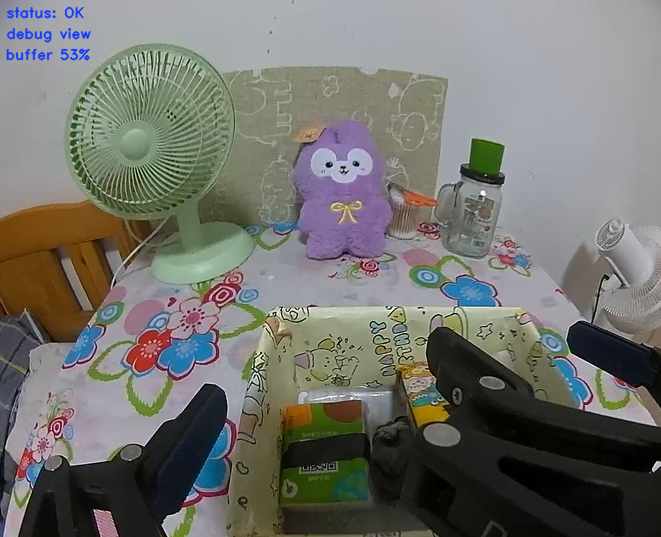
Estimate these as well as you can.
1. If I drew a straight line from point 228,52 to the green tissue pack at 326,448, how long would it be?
55 cm.
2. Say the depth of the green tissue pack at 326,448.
17 cm.
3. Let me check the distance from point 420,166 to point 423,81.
16 cm.
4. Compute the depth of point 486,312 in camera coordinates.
21 cm.
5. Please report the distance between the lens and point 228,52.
41 cm.
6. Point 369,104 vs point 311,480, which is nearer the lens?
Point 311,480.
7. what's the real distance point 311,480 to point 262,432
4 cm.
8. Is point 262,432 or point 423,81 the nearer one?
Point 262,432.
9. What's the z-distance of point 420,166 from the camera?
54 cm.
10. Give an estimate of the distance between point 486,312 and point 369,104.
42 cm.
